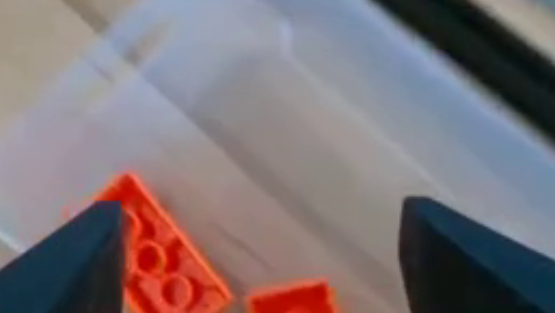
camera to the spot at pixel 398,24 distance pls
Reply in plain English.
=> Around 0.325m.
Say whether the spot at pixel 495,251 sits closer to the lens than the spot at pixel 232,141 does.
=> Yes
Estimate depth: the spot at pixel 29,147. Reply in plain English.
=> Approximately 0.311m.
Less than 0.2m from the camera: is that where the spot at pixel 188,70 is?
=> No
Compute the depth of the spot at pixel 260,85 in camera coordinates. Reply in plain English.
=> Close to 0.320m.
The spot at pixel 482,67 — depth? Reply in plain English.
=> I'd say 0.315m.
